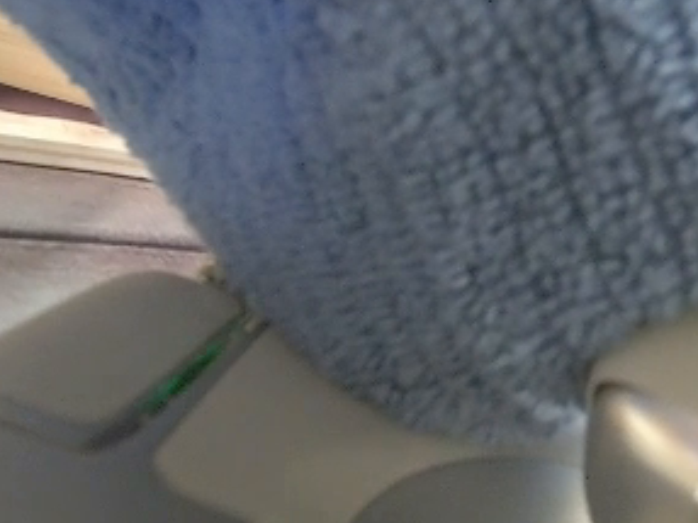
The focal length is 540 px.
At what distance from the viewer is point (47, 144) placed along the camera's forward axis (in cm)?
46.7

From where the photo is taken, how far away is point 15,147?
460mm

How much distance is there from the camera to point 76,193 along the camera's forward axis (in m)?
0.474

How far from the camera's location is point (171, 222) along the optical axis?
503mm

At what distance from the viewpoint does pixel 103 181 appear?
0.481m

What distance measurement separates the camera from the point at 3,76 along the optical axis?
43.3cm

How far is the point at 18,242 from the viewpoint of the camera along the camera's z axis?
461mm
